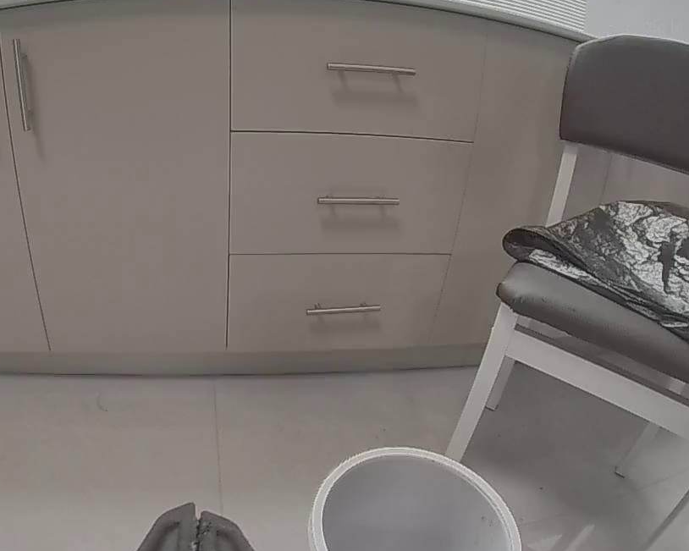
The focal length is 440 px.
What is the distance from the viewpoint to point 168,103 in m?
0.623

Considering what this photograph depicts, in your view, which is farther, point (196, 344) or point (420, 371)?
point (420, 371)

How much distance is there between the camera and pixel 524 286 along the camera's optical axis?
0.547 meters

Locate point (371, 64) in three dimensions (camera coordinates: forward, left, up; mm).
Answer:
(701, -58, 341)

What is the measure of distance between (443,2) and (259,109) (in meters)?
0.361

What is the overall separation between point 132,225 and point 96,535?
0.528m

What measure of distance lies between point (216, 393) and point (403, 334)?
1.408 feet

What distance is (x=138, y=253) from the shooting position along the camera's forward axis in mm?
715

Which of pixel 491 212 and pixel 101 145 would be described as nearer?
pixel 101 145

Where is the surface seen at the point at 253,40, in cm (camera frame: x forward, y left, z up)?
(62.5, 12.1, 36.5)

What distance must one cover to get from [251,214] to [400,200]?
0.278m

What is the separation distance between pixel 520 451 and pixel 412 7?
862mm

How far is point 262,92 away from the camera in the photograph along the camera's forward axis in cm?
66.6

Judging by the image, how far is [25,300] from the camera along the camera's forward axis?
0.675 meters

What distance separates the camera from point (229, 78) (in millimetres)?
639

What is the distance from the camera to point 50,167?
0.594 m

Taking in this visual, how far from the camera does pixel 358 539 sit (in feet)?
1.901

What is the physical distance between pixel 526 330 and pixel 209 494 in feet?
1.819

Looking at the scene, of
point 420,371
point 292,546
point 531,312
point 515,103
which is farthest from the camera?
point 420,371

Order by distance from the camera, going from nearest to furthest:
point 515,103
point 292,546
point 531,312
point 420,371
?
point 531,312, point 292,546, point 515,103, point 420,371

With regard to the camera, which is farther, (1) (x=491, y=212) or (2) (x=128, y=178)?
(1) (x=491, y=212)

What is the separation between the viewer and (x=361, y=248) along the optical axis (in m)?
0.855

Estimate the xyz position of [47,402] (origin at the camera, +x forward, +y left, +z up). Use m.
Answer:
(0.753, 0.608, -0.276)
